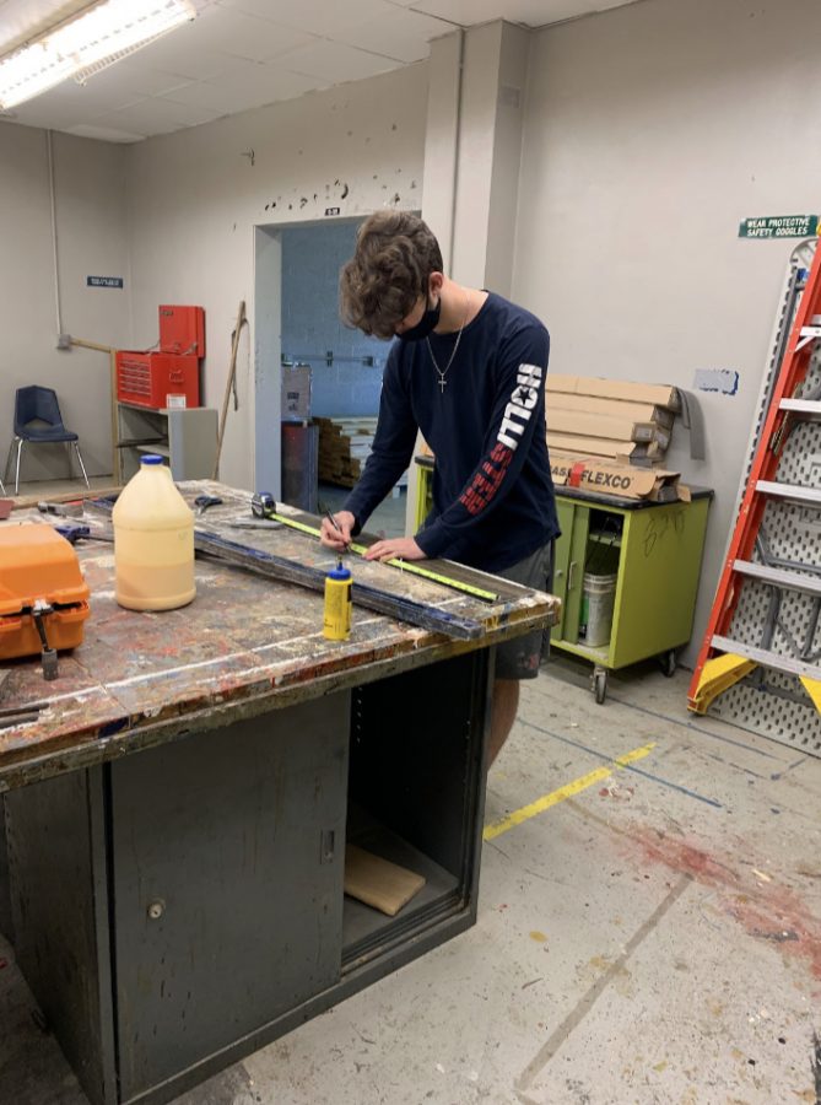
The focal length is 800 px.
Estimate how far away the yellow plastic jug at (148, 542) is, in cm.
146.8
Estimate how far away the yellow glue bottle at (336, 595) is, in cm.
138.5
